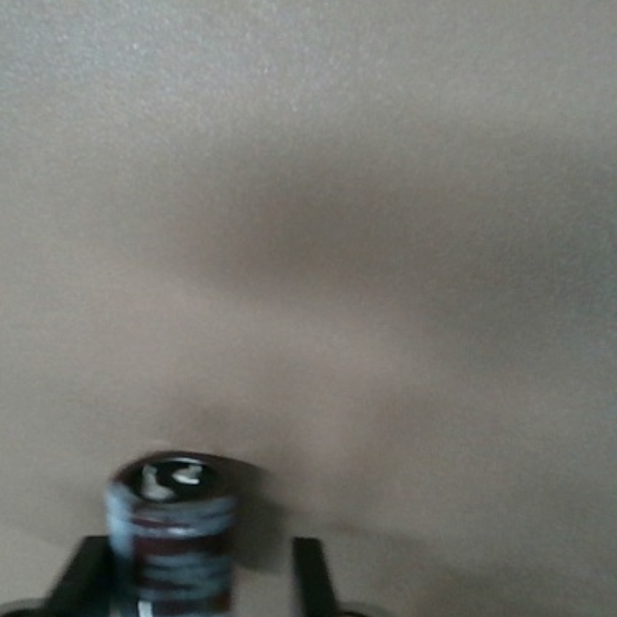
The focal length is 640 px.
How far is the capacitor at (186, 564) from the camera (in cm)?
14.9
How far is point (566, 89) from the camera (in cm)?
12.3
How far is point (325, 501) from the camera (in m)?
0.159
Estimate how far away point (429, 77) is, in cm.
12.7
